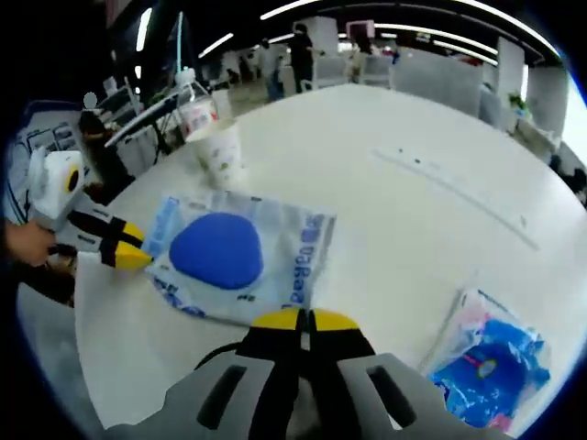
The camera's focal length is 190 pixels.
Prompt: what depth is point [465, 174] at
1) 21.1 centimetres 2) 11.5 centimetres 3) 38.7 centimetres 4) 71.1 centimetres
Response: 1

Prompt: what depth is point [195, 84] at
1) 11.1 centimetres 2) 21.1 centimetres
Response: 2

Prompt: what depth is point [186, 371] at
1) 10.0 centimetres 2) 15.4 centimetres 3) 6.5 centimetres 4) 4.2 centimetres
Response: 1

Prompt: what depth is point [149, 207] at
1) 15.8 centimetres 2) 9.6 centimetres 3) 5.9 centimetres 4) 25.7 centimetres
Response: 4

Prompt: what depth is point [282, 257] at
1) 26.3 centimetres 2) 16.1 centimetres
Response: 2

